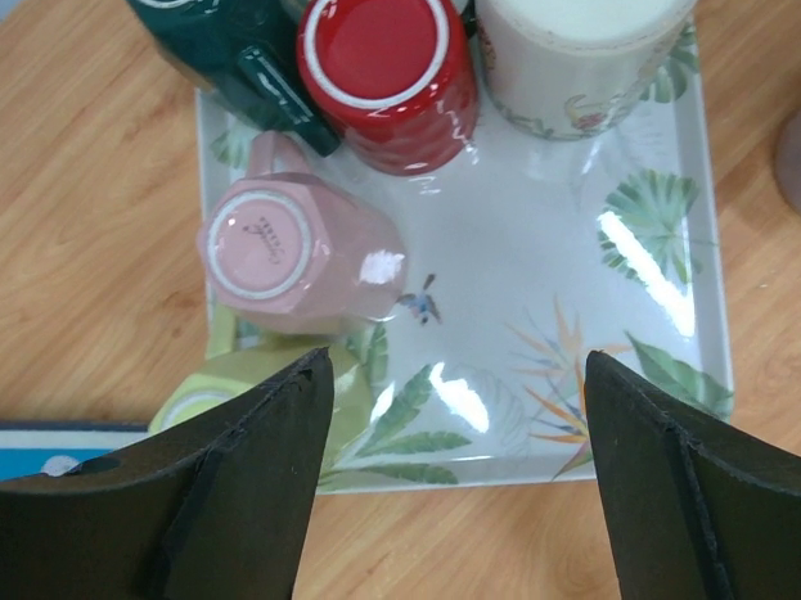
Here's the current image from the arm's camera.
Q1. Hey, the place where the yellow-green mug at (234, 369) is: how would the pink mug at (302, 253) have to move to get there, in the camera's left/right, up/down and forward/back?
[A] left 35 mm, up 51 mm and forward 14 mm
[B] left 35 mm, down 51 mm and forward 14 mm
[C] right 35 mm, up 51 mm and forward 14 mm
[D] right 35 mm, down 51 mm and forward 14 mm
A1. B

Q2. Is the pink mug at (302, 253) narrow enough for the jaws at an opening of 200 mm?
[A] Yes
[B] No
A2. A

